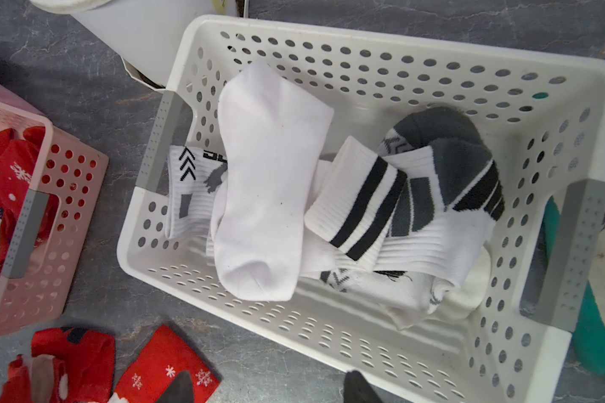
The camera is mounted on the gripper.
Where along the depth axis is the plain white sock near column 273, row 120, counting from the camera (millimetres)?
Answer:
221 mm
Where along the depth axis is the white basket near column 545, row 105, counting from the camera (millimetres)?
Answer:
195 mm
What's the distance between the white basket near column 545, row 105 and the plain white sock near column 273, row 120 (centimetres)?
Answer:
18.7 cm
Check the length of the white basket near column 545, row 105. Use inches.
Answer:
11.5 in
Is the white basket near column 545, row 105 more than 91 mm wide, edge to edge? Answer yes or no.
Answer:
yes
